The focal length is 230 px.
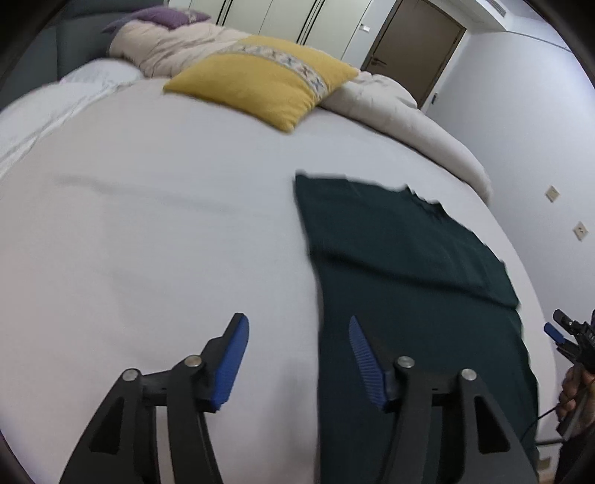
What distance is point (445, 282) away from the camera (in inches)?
10.24

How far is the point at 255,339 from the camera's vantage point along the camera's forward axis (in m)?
0.16

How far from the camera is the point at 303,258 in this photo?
0.22m

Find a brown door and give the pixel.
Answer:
(413, 48)

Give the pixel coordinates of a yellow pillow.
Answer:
(260, 82)

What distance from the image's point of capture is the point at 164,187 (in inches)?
8.69

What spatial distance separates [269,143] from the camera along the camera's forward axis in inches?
14.25

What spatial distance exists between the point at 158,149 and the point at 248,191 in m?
0.17

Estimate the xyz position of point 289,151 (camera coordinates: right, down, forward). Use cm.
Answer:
(-1.5, -18.2, 36.3)

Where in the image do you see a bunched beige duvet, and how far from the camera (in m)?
(391, 108), 0.610 m

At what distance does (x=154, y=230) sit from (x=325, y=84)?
1.826 ft

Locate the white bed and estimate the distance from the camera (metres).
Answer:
(148, 223), 0.186 metres

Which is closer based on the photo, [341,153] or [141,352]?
[141,352]

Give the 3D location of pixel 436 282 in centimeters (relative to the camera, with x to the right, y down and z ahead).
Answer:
(17.9, 3.3, 25.5)

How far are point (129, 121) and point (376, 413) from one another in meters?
0.57

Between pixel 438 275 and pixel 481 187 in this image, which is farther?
pixel 481 187

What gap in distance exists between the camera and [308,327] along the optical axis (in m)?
0.18

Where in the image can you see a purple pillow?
[167, 16]

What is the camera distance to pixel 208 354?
0.08 metres

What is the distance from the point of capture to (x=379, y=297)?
216mm

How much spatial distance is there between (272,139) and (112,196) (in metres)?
0.29

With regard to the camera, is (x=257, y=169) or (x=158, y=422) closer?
(x=158, y=422)
